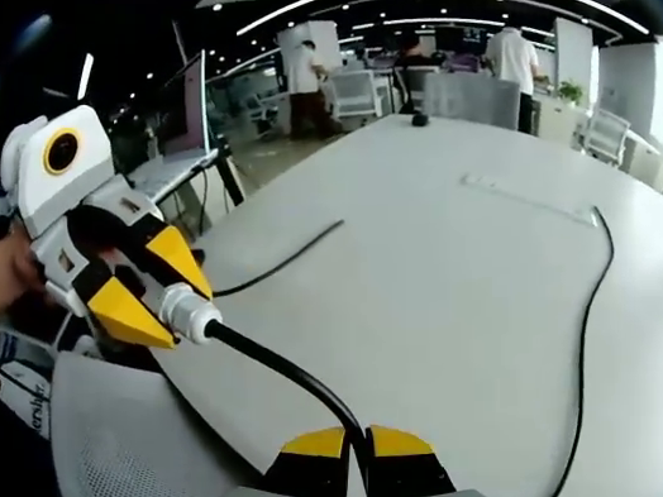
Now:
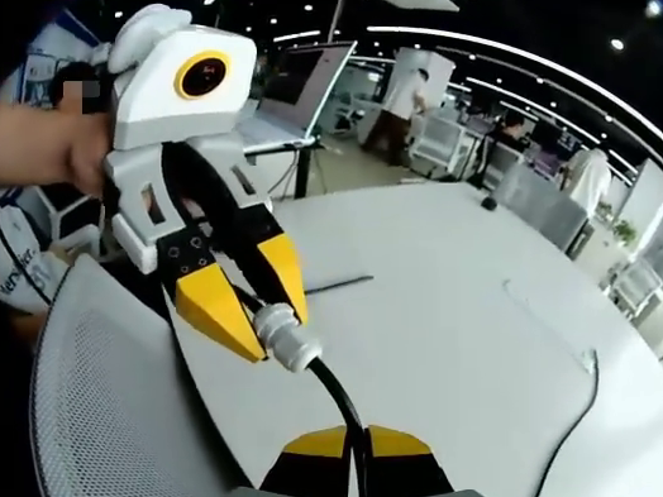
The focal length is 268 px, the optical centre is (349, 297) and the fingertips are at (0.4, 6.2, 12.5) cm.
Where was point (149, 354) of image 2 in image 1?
[149, 407]
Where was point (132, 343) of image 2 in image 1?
[130, 404]
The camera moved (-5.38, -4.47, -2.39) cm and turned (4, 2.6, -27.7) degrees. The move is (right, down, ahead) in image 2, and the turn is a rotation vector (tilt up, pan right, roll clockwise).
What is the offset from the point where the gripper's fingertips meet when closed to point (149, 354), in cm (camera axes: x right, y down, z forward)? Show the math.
Match in image 1: (149, 407)
Lens distortion: too large to triangulate
Estimated depth ≈ 24.0 cm
Right of the camera ≈ -22.8 cm
Down from the camera ≈ 6.6 cm
Offset = (right, down, depth) - fingertips = (-22.8, 6.6, 24.0) - (0.4, 6.2, 12.5) = (-23.2, 0.4, 11.5) cm
Would closing now pinch that exact spot? no
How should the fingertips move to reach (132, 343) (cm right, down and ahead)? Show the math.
Match in image 1: (130, 404)
Lens distortion: too large to triangulate
Estimated depth ≈ 21.6 cm
Right of the camera ≈ -23.4 cm
Down from the camera ≈ 4.9 cm
Offset = (right, down, depth) - fingertips = (-23.4, 4.9, 21.6) - (0.4, 6.2, 12.5) = (-23.8, -1.3, 9.1) cm
Would closing now pinch that exact spot? no
